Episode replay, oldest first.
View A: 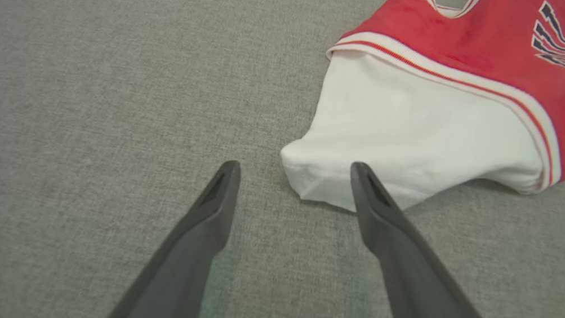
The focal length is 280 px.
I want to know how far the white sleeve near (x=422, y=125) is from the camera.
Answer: 12.4 centimeters.
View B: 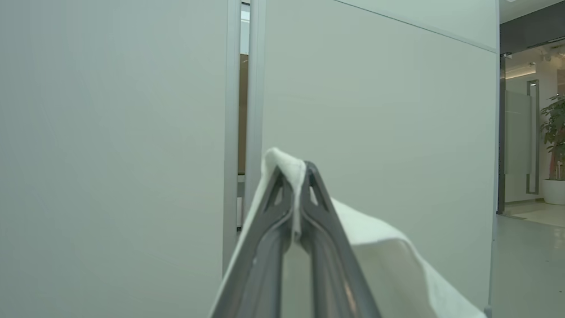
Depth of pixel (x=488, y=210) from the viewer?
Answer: 103.0 centimeters.
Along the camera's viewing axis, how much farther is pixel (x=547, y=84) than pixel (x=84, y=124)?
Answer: 298.3 centimeters.
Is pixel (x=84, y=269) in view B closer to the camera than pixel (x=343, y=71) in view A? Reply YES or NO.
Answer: NO.
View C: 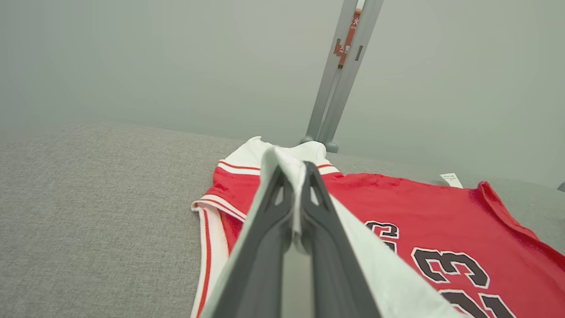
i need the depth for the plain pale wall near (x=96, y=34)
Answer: 57.6 centimeters.
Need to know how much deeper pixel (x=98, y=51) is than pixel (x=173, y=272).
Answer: 38.2 centimeters.
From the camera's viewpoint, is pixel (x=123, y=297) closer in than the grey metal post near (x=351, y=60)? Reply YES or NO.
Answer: YES.
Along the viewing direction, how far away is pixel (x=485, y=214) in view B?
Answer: 102.4 centimeters.
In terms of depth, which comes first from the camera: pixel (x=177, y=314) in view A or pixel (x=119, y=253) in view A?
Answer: Pixel (x=177, y=314) in view A.
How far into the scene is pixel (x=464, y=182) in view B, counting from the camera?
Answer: 97.4 centimeters.
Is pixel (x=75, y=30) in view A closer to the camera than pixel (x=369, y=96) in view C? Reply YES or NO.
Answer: YES.
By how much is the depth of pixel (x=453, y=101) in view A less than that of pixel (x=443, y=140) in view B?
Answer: 79.9 centimeters.
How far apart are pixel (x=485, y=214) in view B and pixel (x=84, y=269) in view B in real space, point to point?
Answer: 127.0 centimeters.
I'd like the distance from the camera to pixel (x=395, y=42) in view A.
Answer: 15.9 centimeters.
